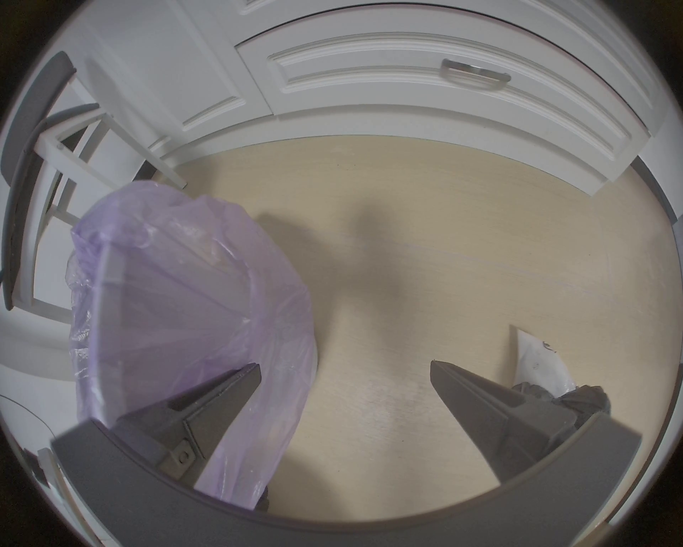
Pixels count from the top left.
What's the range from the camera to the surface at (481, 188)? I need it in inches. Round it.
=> It's about 11 inches away.
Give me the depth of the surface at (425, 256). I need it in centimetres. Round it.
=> Approximately 26 centimetres.
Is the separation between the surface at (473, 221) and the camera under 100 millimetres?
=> Nope.
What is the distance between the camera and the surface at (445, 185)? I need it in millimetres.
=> That's 284 millimetres.
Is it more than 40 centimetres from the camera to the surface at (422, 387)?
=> Nope.
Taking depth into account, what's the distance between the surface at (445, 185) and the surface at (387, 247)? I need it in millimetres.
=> Approximately 165 millimetres.
